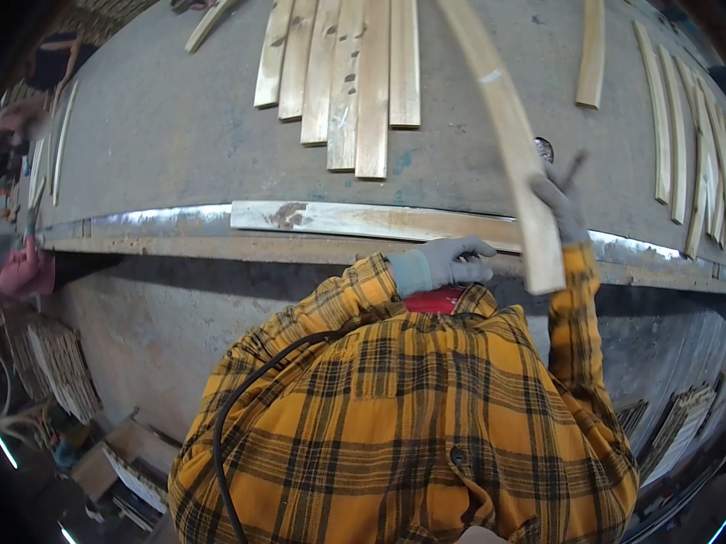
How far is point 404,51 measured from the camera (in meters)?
0.374

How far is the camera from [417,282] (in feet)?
0.990

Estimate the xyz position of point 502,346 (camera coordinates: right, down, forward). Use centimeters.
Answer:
(11.8, 6.3, 20.9)

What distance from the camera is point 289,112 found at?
0.430m

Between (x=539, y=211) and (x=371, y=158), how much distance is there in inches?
10.55

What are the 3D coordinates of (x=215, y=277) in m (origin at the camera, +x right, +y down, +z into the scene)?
(-0.839, 0.033, 1.428)

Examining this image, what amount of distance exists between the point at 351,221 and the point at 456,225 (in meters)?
0.169

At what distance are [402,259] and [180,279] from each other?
1678mm

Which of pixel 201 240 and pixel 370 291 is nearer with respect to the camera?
pixel 370 291

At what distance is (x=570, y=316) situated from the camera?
0.947 feet

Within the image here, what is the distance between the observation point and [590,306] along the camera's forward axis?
10.64 inches

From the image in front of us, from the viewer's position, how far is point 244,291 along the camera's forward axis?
142.6cm

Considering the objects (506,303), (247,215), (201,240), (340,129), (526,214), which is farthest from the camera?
(506,303)

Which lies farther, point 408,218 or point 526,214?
point 408,218

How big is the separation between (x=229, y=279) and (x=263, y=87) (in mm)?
1180

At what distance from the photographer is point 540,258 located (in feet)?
0.897

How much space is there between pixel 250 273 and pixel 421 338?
52.87 inches

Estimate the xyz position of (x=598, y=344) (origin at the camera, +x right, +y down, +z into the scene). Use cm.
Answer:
(32.2, 10.1, 27.1)

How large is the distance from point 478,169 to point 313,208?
28.3 centimetres

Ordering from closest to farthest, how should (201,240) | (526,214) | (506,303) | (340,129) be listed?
1. (526,214)
2. (340,129)
3. (201,240)
4. (506,303)

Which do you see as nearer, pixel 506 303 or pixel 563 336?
pixel 563 336

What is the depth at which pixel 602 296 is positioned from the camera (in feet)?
3.478

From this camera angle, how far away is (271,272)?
141.3cm
